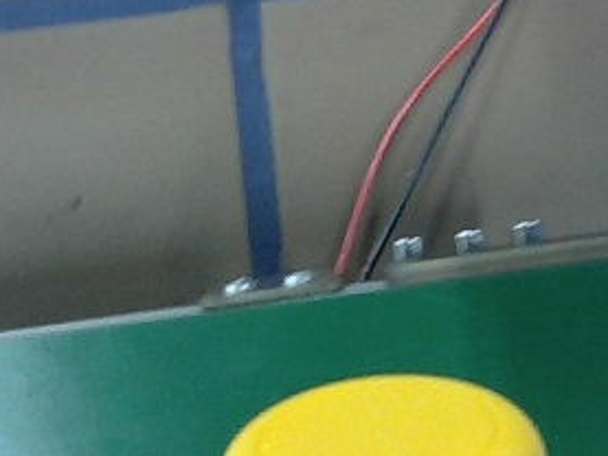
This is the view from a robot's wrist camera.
**Question:** At what distance from the camera does the spot at pixel (x=170, y=259) appear?
A. 0.15 m
B. 0.31 m
C. 0.07 m
D. 0.64 m
**Answer:** B

**Question:** From the camera's viewpoint, is the spot at pixel (x=93, y=25) closer in than the spot at pixel (x=589, y=419)?
A. Yes
B. No
**Answer:** B

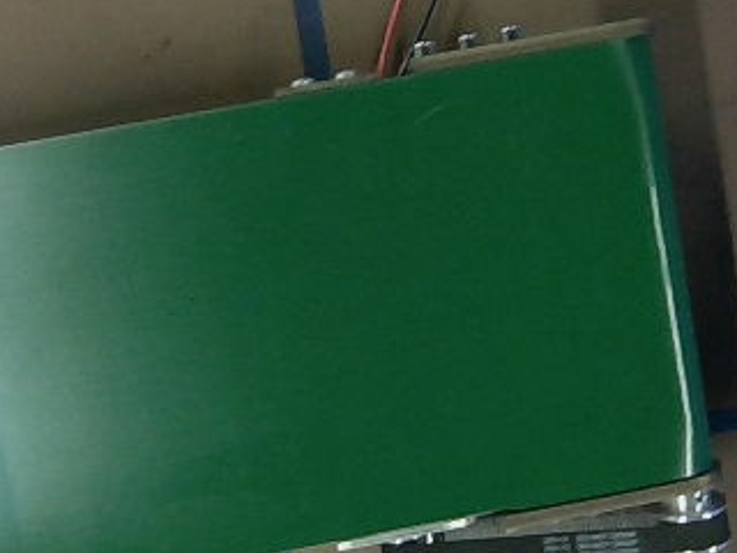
**Question:** At what distance from the camera does the spot at pixel (x=97, y=418) appear?
A. 0.18 m
B. 0.36 m
**Answer:** B

**Question:** From the camera's viewpoint, is the spot at pixel (x=549, y=250) closer in than the spot at pixel (x=698, y=217)?
A. No
B. Yes
**Answer:** B

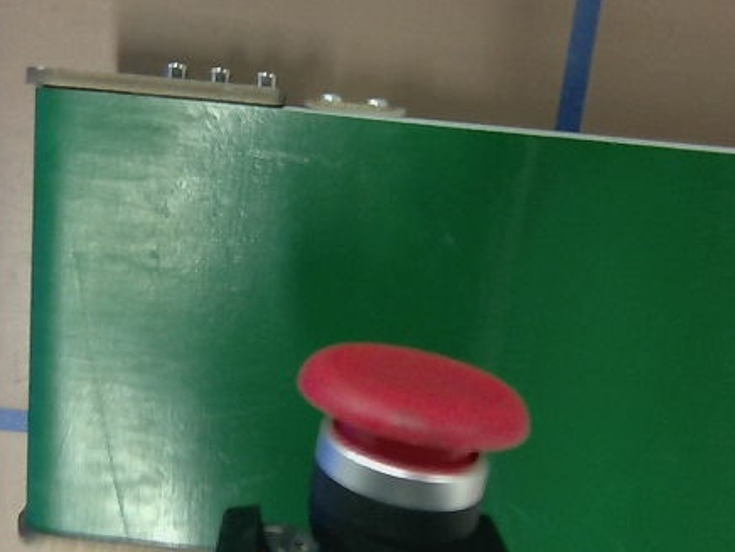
**Question:** At what distance from the camera does the spot at pixel (x=705, y=54) appear?
A. 0.16 m
B. 0.32 m
C. 0.23 m
**Answer:** B

**Question:** From the camera's viewpoint, is the spot at pixel (x=727, y=27) closer in than the spot at pixel (x=594, y=394)?
A. No
B. Yes
**Answer:** A

